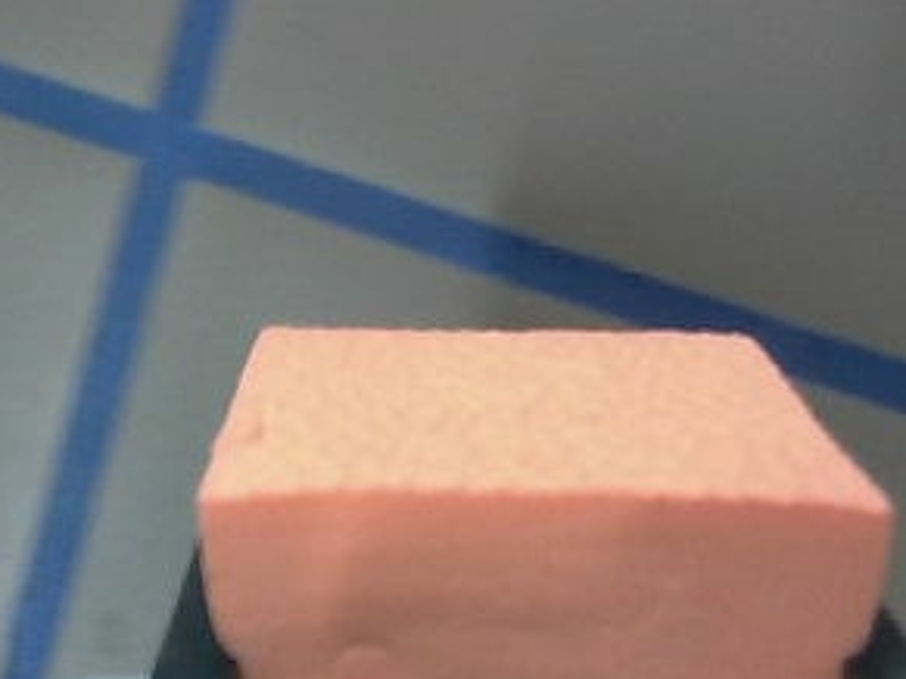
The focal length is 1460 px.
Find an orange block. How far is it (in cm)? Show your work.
Position in the image: (543, 584)
Opposite edges: (241, 668), (839, 677)
Span in the image = √((839 - 241)² + (677 - 668)²) = 598 px
Actual span ≈ 5.4 cm
Depth = focal length × actual span / span in the image = 1460 × 5.4 / 598 = 13.2 cm
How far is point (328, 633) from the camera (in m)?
0.130
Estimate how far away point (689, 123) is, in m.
0.275
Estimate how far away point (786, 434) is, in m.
0.145
